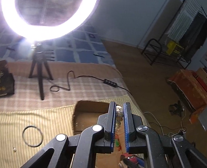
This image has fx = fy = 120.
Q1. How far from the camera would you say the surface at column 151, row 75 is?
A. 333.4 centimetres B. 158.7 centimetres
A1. B.

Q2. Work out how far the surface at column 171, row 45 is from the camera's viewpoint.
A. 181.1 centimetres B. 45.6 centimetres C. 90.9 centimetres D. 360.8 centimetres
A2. A.

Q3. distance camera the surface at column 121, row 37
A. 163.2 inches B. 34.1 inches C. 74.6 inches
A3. C.

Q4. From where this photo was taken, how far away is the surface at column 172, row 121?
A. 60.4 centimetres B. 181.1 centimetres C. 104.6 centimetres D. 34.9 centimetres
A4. C.

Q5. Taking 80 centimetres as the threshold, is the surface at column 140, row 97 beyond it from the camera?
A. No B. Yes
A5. B.

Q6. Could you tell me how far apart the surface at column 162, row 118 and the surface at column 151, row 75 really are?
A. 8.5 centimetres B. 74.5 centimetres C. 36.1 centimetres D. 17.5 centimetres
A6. B.

